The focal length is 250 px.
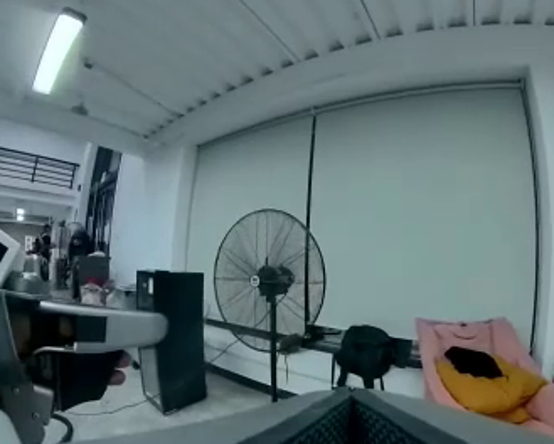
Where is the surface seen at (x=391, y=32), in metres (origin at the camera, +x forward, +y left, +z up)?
(1.778, -0.818, 1.614)

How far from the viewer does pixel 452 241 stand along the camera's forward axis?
1504 mm

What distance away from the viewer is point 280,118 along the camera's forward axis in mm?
2776

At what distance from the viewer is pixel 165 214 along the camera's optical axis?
3.57 m

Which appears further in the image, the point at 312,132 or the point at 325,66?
the point at 312,132

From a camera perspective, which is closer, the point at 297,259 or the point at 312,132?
the point at 297,259

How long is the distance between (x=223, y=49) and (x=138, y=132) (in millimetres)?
2483

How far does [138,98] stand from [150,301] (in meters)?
2.61

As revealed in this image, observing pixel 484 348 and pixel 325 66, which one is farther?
pixel 325 66

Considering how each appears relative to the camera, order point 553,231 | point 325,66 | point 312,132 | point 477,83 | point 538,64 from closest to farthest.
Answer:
point 553,231
point 538,64
point 477,83
point 325,66
point 312,132

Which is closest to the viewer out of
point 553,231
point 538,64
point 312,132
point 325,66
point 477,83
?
point 553,231

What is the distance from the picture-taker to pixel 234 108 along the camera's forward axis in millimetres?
2880

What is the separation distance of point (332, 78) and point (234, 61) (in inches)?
40.15

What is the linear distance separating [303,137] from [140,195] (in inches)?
119.38

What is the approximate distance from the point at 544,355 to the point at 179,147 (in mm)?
4436

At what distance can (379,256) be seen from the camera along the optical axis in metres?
1.83

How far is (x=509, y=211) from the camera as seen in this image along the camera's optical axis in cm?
128.1

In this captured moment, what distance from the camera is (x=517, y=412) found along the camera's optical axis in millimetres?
610

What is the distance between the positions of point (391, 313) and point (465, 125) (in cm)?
158.7

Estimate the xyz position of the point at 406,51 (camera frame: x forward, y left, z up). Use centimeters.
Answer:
(172.5, -92.4, 141.9)

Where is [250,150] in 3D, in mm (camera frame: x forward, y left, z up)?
(3009, 320, 812)

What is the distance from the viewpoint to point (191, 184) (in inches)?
142.29

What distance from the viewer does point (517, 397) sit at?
2.026 feet
